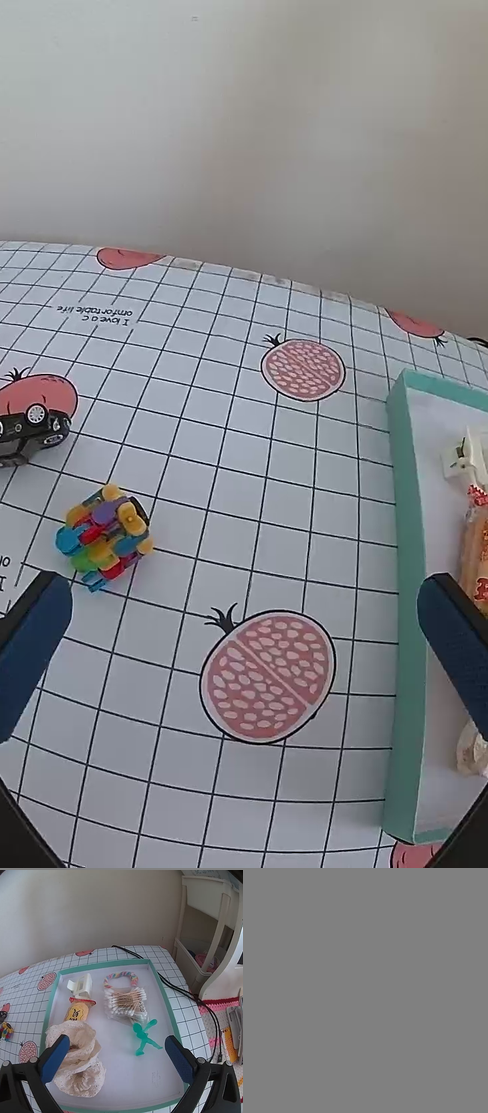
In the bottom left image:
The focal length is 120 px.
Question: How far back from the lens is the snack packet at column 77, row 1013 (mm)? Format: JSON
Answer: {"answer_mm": 177}

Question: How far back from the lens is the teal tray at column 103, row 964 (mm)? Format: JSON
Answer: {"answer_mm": 258}

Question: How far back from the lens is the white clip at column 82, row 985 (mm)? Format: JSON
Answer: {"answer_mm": 210}

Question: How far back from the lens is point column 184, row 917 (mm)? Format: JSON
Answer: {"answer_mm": 304}

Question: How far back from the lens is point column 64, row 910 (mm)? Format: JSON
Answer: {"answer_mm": 282}

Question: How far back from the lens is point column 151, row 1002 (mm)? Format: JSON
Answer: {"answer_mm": 209}

